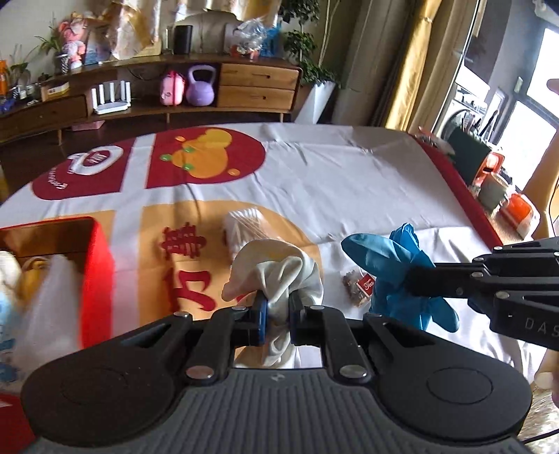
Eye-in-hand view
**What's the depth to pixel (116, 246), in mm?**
about 275 mm

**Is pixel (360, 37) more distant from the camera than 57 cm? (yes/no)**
yes

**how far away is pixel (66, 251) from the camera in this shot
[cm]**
about 23.6 cm

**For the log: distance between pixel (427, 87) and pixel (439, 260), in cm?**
about 168.7 cm

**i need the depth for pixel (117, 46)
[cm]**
about 111.1 cm

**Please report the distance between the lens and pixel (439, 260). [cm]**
about 36.3 cm

